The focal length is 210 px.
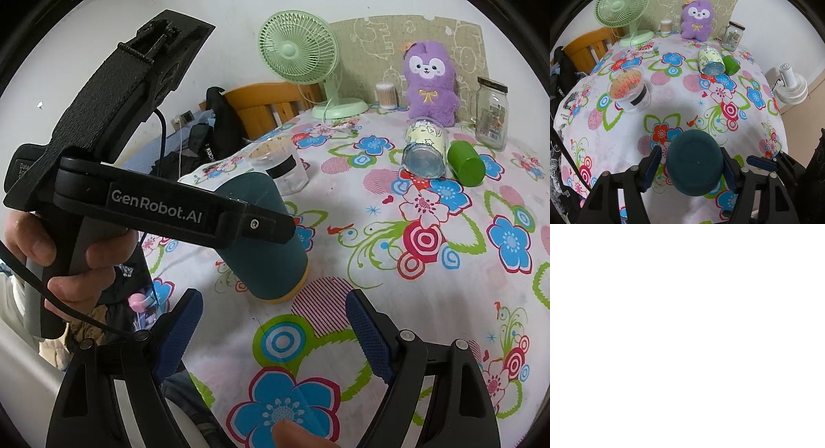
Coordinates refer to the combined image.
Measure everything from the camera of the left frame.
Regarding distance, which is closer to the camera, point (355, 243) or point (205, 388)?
point (205, 388)

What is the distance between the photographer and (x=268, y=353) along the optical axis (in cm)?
16.2

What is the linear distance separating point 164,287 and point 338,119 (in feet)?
1.764

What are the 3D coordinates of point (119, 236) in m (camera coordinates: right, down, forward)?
(-0.088, 0.001, 0.097)

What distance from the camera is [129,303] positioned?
662mm

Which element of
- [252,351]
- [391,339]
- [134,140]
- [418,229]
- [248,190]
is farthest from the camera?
[134,140]

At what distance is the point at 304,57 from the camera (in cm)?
35.6

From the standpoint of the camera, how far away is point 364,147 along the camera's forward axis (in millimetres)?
332

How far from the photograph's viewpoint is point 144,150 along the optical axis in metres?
1.110

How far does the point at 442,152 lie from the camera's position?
0.188m

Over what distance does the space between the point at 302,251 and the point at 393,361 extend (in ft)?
0.400

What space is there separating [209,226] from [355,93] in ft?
2.268

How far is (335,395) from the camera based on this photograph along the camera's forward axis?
11.9 cm

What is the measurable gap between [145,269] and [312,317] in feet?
2.621

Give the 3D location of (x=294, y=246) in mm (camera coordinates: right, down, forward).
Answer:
(16, 8, 162)

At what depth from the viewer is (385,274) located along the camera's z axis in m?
0.172

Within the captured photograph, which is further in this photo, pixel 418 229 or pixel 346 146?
pixel 346 146
